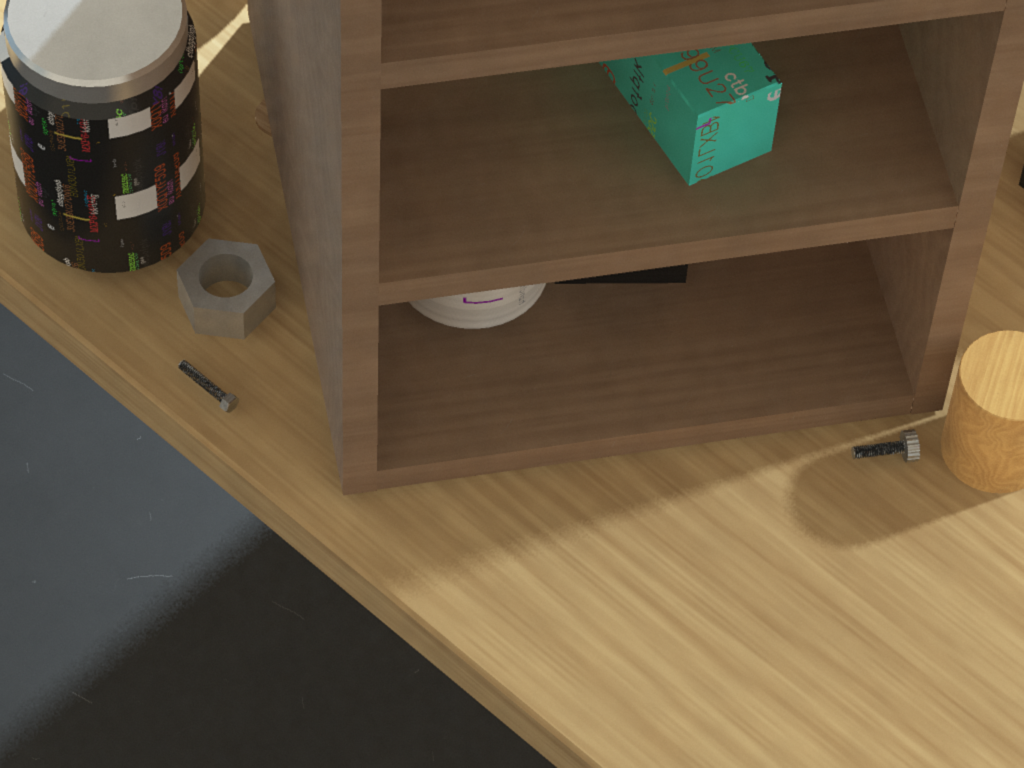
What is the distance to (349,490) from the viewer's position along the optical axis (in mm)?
1511

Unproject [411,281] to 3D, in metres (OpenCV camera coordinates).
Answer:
(-0.040, -0.041, 1.395)

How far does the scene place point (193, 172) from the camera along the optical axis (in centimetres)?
155.5

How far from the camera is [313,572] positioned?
90.50 inches

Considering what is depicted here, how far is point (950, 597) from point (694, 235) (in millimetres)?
209

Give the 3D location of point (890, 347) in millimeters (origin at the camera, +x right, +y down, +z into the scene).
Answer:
(168, -16, 1551)

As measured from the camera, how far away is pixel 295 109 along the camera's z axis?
4.871 ft

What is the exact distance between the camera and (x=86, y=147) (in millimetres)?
1498

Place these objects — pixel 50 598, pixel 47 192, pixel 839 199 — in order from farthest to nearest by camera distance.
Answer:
pixel 50 598
pixel 47 192
pixel 839 199

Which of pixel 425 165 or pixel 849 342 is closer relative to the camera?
pixel 425 165

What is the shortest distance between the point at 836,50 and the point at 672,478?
202 mm

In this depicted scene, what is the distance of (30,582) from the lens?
2.286m

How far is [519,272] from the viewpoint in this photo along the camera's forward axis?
4.606ft

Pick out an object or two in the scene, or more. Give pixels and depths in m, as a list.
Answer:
- bolt (210, 387): 1.539 m
- jar (104, 128): 1.487 m

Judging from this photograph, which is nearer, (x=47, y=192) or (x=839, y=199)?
(x=839, y=199)

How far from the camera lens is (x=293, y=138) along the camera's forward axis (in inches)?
59.59

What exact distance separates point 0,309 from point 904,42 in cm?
107.5

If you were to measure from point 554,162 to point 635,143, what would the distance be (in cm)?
3.5
